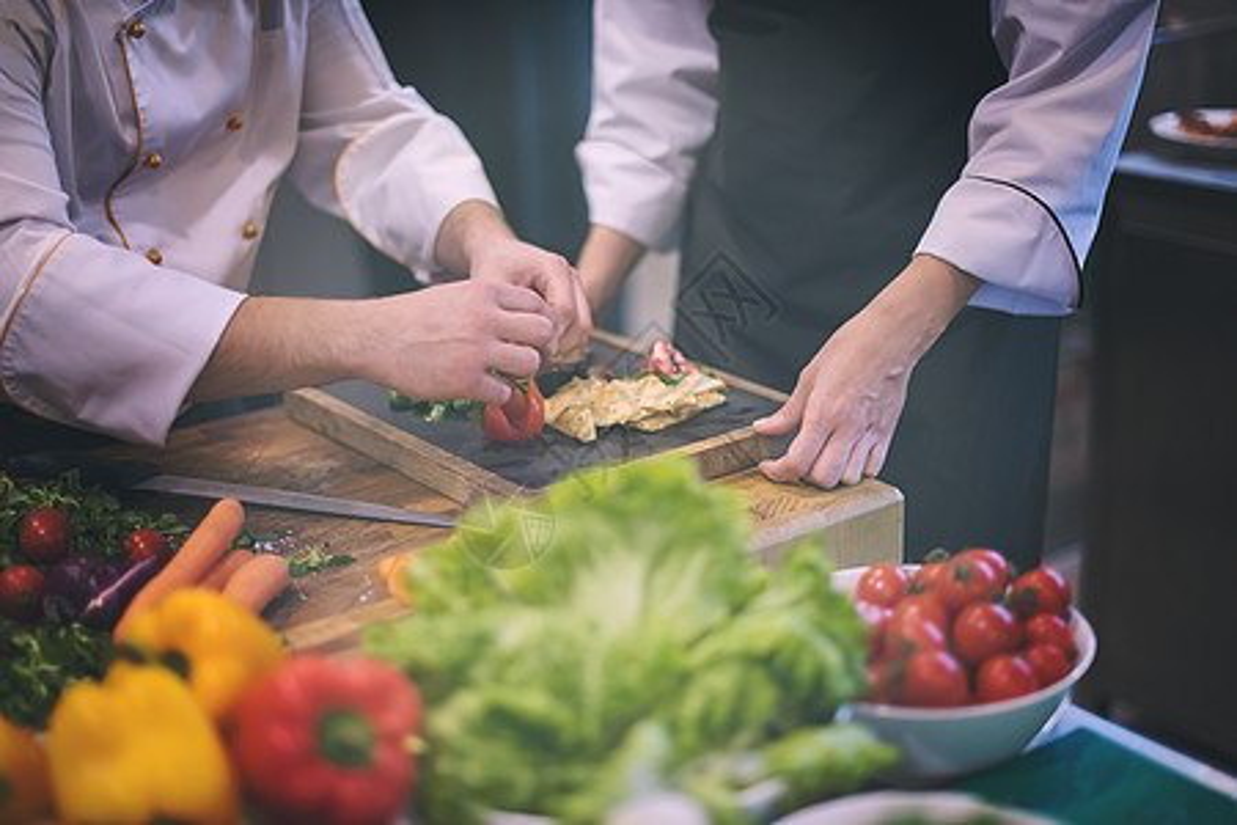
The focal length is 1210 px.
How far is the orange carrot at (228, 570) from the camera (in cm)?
93.3
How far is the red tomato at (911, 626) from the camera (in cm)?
74.4
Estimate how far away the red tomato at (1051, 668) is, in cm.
74.5
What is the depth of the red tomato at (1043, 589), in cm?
78.4
